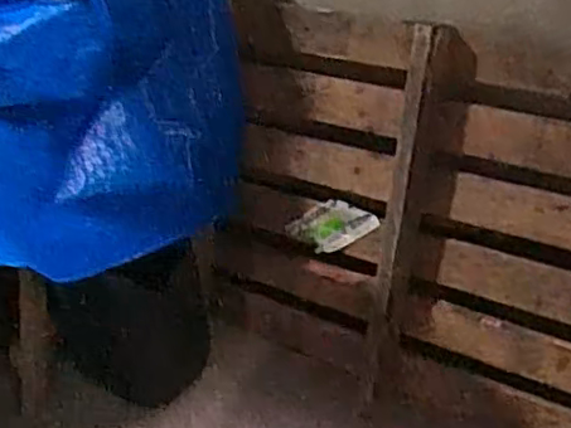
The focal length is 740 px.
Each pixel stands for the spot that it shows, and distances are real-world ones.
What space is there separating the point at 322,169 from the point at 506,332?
0.446 m

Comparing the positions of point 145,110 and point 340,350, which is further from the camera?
point 340,350

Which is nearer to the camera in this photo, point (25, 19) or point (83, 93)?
point (25, 19)

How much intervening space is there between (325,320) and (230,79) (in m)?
0.509

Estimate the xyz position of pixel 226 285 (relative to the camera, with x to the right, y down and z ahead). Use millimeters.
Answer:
(-123, 148, 1535)

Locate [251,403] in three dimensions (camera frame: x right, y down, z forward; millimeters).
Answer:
(-67, 374, 1456)

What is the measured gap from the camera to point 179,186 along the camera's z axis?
1.330m

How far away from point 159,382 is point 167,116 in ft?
1.713

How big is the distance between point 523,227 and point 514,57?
28.7 centimetres

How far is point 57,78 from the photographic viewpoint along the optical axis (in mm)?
1128

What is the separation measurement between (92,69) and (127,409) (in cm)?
67.9

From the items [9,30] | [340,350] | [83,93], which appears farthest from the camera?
[340,350]

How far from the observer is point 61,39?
1.108 meters

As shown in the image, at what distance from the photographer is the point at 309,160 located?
141.3 centimetres

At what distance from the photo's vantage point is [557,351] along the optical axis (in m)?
1.297

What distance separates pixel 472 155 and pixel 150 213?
22.06 inches

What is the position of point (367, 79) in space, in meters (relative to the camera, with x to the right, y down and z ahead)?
(0.143, -0.235, 1.300)

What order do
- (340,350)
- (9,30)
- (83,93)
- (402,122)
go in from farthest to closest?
(340,350) > (402,122) > (83,93) > (9,30)

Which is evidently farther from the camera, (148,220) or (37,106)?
(148,220)

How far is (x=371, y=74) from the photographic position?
1290 mm

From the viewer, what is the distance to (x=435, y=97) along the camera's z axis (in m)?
1.265

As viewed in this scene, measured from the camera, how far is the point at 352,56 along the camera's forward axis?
4.243 ft

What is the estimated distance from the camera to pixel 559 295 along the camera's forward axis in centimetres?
127.5
